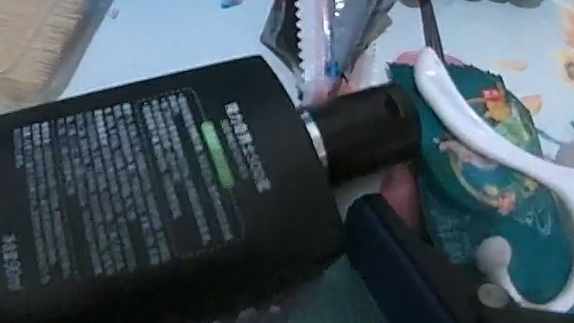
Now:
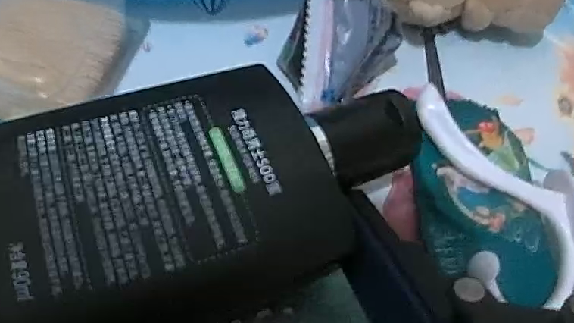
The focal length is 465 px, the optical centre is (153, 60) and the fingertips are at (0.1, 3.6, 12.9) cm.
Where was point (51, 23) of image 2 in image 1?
out of view
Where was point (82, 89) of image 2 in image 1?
[40, 63]
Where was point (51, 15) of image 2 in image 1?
out of view
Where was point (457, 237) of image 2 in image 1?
[462, 220]
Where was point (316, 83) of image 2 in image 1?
[317, 54]
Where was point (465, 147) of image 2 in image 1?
[469, 118]
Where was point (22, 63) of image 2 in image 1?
out of view
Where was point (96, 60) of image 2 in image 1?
[57, 31]
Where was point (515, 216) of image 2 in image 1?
[526, 195]
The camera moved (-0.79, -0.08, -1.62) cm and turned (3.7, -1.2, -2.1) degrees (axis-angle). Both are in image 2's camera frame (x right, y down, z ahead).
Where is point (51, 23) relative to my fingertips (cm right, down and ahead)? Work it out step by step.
In image 1: out of view, so can't triangulate
Depth ≈ 18.0 cm
Right of the camera ≈ -4.1 cm
Down from the camera ≈ -1.5 cm
Offset = (right, down, depth) − fingertips = (-4.1, -1.5, 18.0) − (0.1, 3.6, 12.9) = (-4.2, -5.1, 5.1) cm
Between the fingers? no
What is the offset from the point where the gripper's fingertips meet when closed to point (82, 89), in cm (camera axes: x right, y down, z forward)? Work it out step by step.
In image 1: (40, 63)
Lens distortion: small
With the camera's turn undone = (40, 63) rotated by (-3.7, 1.2, 2.1) degrees = (49, 89)
Shift in x = 49 − 82 = -33 px
Pixels from centre = 49 − 153 = -104 px
Depth = (focal length × move right − pixels from centre × move ahead) ÷ shift = (465 × (-0.79) − (-104) × (-1.62)) ÷ (-33) = (-367.35 − 168.48) ÷ (-33) = -535.83 ÷ (-33) = 16.2 cm
Right of the camera = (x − centre x) × depth ÷ focal length = (82 − 153) × 16.2 ÷ 465 = -2.5 cm
Down from the camera = (y − centre y) × depth ÷ focal length = (89 − 60) × 16.2 ÷ 465 = 1.0 cm
Offset = (right, down, depth) − fingertips = (-2.5, 1.0, 16.2) − (0.1, 3.6, 12.9) = (-2.6, -2.6, 3.3) cm
Between the fingers? no
